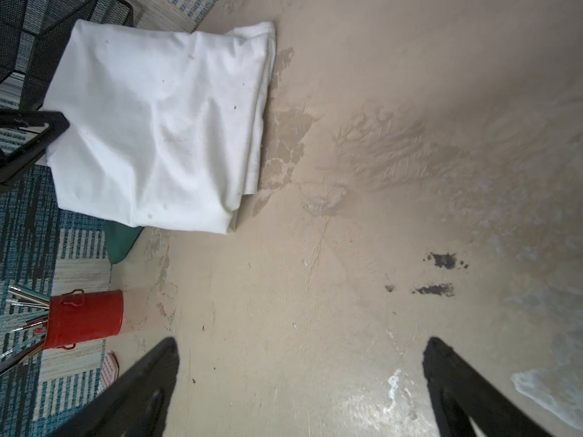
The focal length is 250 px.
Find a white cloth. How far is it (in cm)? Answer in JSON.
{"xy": [153, 159], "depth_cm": 27.9}
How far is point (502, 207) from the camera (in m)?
0.139
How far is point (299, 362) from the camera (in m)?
0.217
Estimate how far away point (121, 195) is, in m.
0.281
